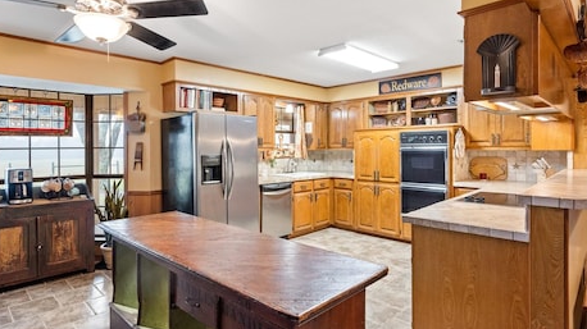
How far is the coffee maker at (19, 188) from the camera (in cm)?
353.1
